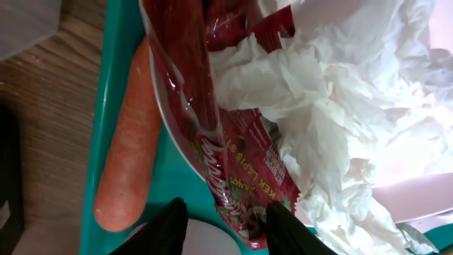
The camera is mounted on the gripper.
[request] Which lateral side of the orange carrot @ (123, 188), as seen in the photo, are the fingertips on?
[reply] right
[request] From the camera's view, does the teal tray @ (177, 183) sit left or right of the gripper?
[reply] left
